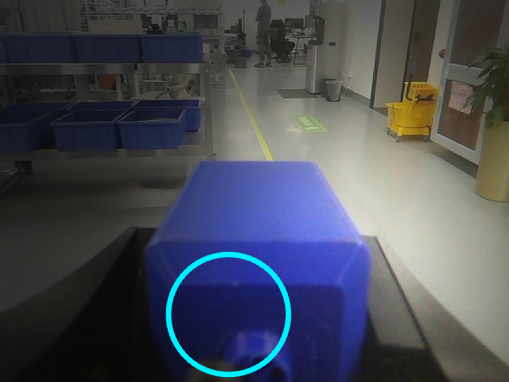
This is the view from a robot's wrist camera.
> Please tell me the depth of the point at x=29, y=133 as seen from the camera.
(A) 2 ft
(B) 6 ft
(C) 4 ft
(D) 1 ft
B
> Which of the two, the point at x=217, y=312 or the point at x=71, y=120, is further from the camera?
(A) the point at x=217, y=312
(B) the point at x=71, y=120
B
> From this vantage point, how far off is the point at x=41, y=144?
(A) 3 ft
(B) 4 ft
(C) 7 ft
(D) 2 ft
C
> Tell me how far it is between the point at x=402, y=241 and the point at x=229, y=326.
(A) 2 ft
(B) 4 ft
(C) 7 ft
C
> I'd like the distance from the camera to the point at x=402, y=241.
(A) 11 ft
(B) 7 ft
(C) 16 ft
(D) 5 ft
B
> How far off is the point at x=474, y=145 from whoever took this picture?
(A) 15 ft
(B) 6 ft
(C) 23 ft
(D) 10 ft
D
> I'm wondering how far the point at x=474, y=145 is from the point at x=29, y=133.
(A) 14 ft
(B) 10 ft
B
